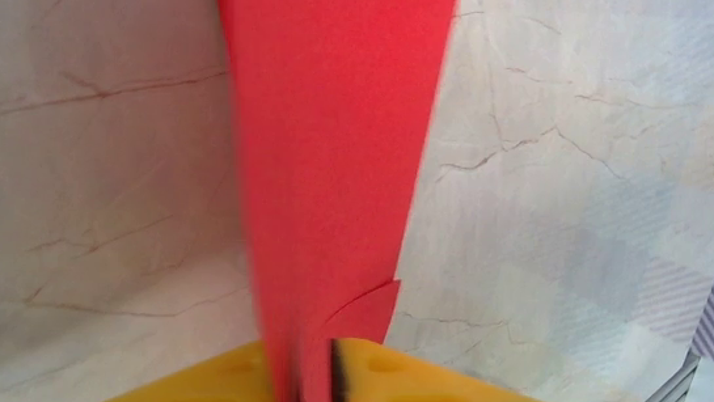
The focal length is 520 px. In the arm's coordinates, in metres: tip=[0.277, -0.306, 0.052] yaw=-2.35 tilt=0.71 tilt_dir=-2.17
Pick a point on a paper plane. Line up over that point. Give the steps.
Paper plane: pixel (334, 102)
Where the gripper would land: (213, 286)
Gap right in the image: about 0.028 m
Gap up in the image: about 0.040 m
Image right, in the arm's axes = (cos(yaw), sin(yaw)) = (cos(-2.35), sin(-2.35)) = (-0.703, -0.711)
Image up, in the arm's axes = (-sin(yaw), cos(yaw)) = (0.711, -0.703)
Move = gap right * image right + gap up * image up = 0.028 * (-0.703, -0.711) + 0.040 * (0.711, -0.703) = (0.009, -0.048) m
New position = tip + move = (0.277, -0.306) + (0.009, -0.048) = (0.286, -0.354) m
Distance to move = sqrt(0.009^2 + (-0.048)^2) = 0.049 m
Already lined up (within 0.02 m)? 0.049 >= 0.02, so no
